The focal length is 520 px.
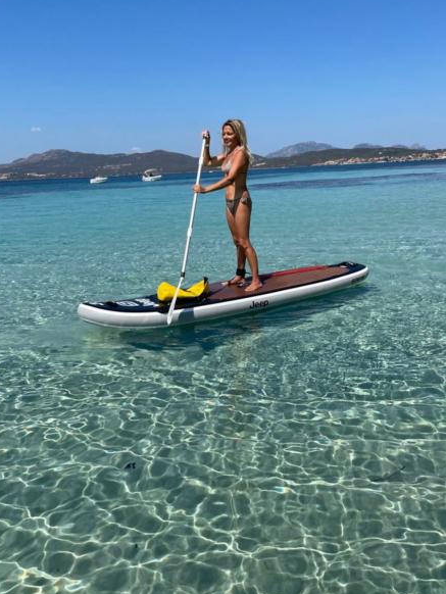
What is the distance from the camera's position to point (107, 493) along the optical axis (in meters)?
5.03

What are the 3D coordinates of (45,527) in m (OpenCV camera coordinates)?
(-1.55, 2.01, 4.60)

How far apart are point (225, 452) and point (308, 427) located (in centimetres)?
107

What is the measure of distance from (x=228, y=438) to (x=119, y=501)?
1.46m

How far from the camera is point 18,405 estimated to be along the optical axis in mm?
6959

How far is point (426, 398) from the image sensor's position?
6584 mm

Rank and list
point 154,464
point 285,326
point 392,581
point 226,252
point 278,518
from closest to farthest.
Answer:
point 392,581, point 278,518, point 154,464, point 285,326, point 226,252

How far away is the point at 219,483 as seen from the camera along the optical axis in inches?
201

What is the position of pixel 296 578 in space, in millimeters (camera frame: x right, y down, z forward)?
(551, 2108, 3941)

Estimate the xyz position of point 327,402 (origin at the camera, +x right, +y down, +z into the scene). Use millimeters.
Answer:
(1316, 1335, 6618)

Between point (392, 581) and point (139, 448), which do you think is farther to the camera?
point (139, 448)

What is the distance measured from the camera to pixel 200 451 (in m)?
5.66

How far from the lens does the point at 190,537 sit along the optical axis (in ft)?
14.5

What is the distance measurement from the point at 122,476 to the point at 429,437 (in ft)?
10.8

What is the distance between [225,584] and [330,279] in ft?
27.4

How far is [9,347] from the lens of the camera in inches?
362

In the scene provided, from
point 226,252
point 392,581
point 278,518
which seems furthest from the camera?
point 226,252

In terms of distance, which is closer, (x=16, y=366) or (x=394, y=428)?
(x=394, y=428)

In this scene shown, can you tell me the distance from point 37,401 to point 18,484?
195 cm

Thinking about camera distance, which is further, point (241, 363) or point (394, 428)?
point (241, 363)

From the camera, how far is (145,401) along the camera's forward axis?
6.90 m

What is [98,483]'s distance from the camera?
5.18 meters

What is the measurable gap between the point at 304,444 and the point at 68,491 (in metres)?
2.46
